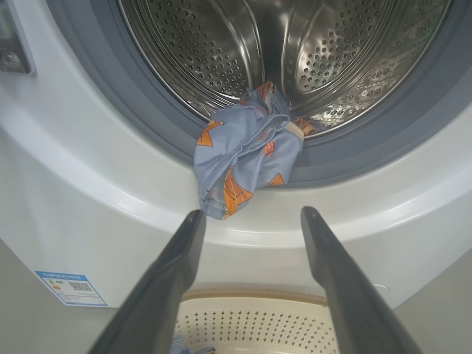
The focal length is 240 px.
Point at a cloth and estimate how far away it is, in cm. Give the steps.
Position in the image: (250, 141)
Opposite edges: (196, 177), (291, 122)
Size in the image = √((291 − 196)² + (177 − 122)²) = 110 px
Real size ≈ 10.3 cm
Depth = focal length × real size / size in the image = 240 × 10.3 / 110 = 22.5 cm
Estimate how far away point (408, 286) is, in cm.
36.7
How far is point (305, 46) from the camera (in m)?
0.499
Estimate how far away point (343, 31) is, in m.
0.488
